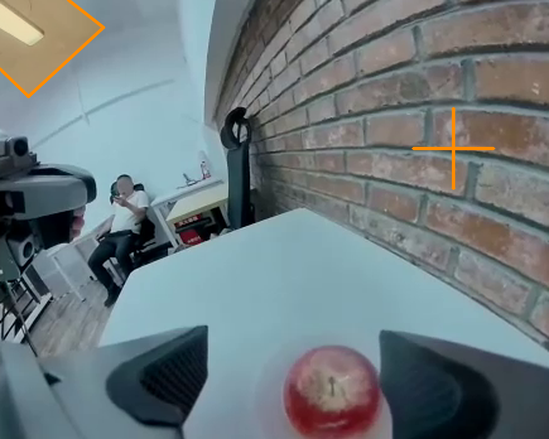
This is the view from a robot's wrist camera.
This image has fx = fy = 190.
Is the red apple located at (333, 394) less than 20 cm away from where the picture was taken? yes
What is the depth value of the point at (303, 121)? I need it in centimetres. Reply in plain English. Around 48.0 cm.
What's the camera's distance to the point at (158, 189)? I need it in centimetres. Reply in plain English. Somewhere near 214.5 cm.
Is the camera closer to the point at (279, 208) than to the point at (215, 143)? yes
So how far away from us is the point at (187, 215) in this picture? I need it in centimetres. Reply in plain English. I'd say 110.2 cm.
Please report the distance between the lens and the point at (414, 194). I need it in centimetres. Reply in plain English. It's 24.5 cm away.
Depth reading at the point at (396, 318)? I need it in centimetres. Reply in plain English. About 19.8 cm.
